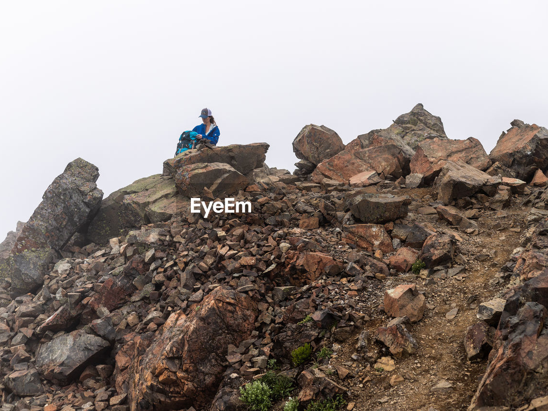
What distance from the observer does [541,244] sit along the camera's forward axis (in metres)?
9.19

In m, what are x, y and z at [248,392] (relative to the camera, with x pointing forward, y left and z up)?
(8.96, 0.67, -4.87)

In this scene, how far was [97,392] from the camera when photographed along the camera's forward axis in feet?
39.4

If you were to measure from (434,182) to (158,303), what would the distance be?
14.3 metres

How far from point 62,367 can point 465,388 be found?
1317 cm

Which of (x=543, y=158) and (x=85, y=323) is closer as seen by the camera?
(x=85, y=323)

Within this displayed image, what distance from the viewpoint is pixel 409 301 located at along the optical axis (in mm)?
9452

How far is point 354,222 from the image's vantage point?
1446cm

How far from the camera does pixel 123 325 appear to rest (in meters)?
13.4

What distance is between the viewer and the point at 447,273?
36.0 ft

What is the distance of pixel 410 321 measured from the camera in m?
9.19

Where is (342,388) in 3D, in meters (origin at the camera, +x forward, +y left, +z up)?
(7.96, -1.57, -4.21)

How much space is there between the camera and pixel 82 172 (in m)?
20.7

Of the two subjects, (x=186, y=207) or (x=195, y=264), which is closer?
(x=195, y=264)

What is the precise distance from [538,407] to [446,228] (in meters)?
9.21

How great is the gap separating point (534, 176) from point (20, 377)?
2377 centimetres

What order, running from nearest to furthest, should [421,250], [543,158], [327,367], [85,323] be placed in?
[327,367], [421,250], [85,323], [543,158]

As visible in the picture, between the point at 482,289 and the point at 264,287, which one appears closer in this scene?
the point at 482,289

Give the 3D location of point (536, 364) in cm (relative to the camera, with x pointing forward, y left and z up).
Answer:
(573, -430, -261)

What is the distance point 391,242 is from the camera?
523 inches

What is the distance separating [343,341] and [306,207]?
7760 mm

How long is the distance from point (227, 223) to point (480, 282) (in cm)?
987

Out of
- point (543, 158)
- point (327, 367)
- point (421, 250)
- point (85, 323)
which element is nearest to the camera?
point (327, 367)
